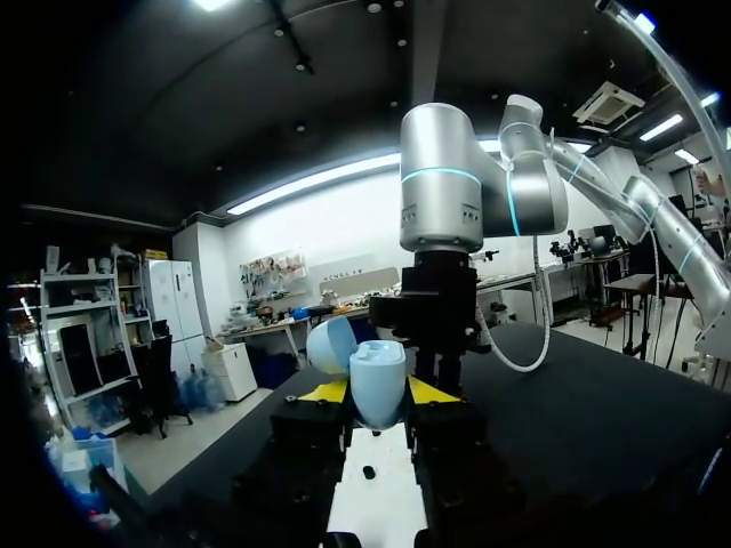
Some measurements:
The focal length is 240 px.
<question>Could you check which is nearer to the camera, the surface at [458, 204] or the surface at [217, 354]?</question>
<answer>the surface at [458, 204]</answer>
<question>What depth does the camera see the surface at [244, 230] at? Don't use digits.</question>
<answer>three hundred forty-one centimetres</answer>
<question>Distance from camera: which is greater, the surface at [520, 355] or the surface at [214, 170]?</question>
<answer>the surface at [214, 170]</answer>
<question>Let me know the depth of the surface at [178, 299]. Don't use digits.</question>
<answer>two hundred thirty-nine centimetres</answer>
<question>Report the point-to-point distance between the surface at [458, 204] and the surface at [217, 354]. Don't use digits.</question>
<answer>two hundred seventy-two centimetres</answer>
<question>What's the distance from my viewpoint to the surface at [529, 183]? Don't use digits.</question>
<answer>twenty-three centimetres</answer>
